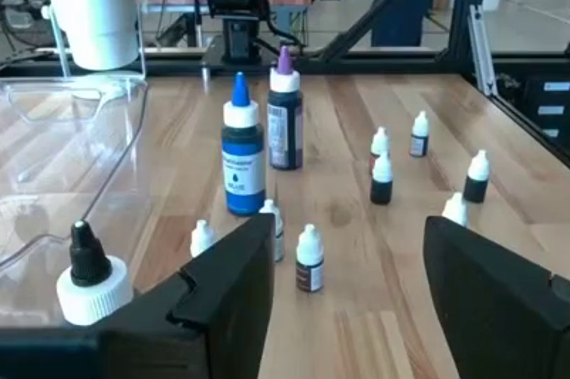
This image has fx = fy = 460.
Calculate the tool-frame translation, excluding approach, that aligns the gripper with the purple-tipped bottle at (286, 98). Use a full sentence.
The gripper should go 3.9 cm to the left and 3.9 cm down.

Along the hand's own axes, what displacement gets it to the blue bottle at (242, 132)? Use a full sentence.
Move 6.9 cm to the left, 4.8 cm down and 25.0 cm forward.

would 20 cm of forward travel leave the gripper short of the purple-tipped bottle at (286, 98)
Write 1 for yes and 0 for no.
1

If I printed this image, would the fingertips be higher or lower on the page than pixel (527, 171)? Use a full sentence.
In the image, the fingertips appear lower than pixel (527, 171).

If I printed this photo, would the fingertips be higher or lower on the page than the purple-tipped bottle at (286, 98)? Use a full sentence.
In the photo, the fingertips appear lower than the purple-tipped bottle at (286, 98).

